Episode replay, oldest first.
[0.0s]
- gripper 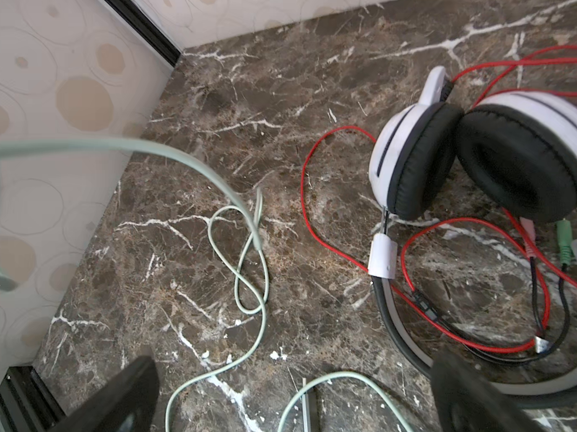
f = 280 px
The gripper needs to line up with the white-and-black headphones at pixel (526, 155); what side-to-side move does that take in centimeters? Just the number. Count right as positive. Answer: +15.1
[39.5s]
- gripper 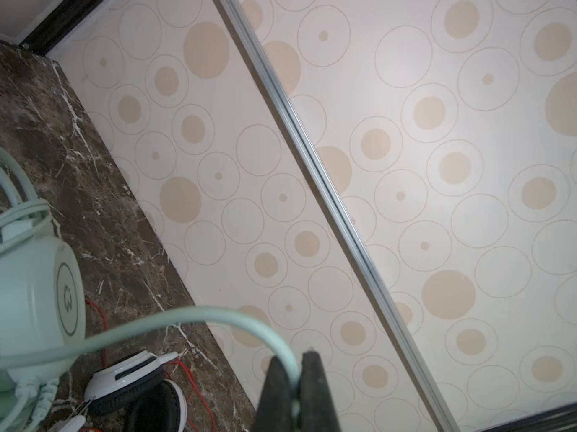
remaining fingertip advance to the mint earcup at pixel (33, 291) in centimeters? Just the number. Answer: 6.8
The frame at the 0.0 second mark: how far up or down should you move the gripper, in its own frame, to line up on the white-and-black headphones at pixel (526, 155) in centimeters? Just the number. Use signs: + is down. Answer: -3.4
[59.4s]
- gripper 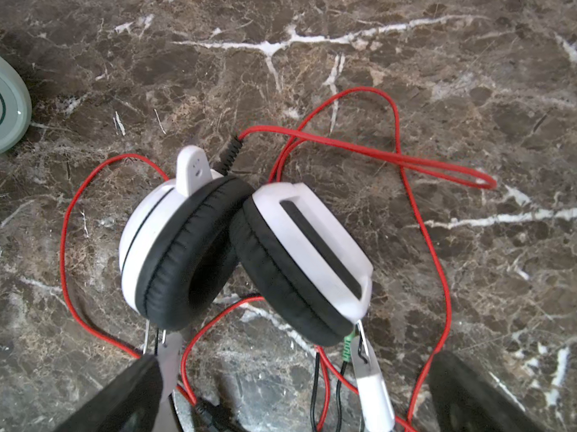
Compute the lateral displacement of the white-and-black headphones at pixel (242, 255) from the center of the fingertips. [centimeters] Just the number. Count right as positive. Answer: -2.5
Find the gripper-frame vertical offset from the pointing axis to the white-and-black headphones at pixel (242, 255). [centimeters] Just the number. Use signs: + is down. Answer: -0.2
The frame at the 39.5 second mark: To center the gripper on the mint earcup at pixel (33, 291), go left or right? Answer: left
